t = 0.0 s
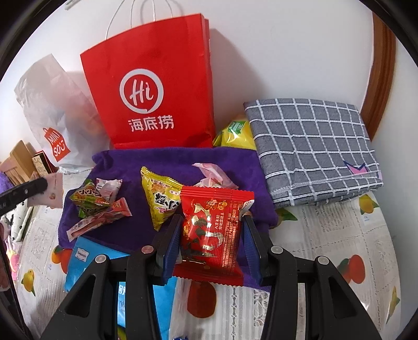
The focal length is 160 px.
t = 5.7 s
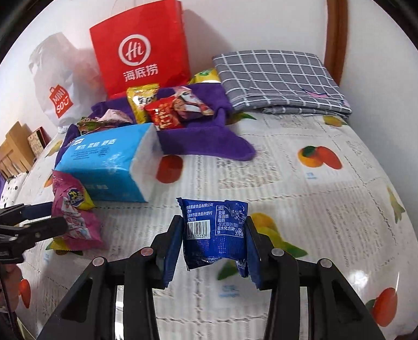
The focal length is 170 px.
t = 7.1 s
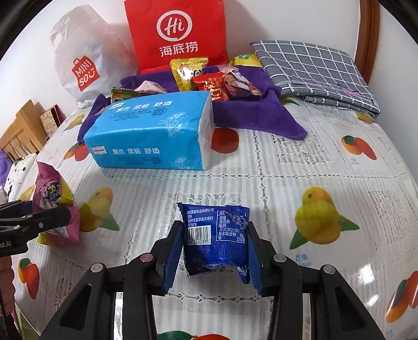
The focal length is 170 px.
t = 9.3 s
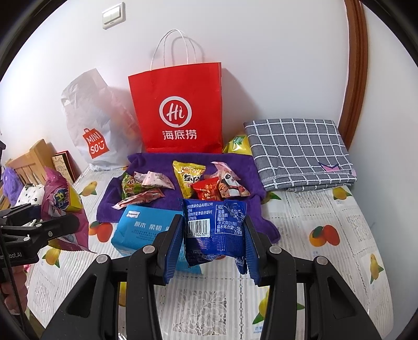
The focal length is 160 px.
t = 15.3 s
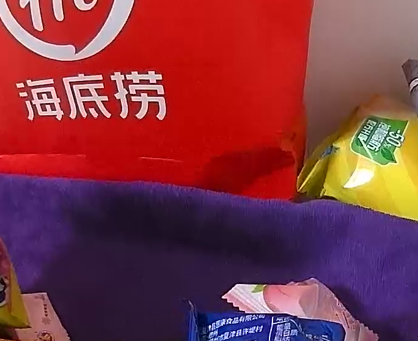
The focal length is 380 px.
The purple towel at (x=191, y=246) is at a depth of 20.7 centimeters.
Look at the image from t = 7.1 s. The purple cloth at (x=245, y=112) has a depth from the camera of 21.7 centimeters.
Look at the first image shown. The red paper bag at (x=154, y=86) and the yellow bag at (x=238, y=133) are 17.6 centimeters apart.
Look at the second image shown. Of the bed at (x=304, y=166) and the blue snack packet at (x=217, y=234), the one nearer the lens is the blue snack packet.
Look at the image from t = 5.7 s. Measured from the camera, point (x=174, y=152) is 24.1 centimeters away.
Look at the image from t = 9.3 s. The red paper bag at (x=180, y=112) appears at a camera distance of 36.7 centimeters.
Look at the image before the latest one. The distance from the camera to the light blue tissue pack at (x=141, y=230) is 22.8 centimeters.
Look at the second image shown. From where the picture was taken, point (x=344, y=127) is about 27.2 centimeters away.
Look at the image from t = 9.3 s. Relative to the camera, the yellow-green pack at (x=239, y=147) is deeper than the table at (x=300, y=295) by 25.8 centimeters.
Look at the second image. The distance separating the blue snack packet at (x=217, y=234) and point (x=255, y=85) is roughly 33.8 centimeters.
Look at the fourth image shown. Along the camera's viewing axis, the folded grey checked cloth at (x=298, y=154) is 40.3 centimeters out.
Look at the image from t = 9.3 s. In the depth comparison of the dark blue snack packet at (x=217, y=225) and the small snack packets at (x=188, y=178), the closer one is the dark blue snack packet.
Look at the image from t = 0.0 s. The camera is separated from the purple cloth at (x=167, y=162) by 30.8 centimeters.
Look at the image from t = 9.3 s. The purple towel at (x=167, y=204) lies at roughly 34.2 centimeters from the camera.
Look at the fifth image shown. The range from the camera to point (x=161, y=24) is 15.8 centimeters.
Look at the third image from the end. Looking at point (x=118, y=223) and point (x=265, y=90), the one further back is point (x=265, y=90).
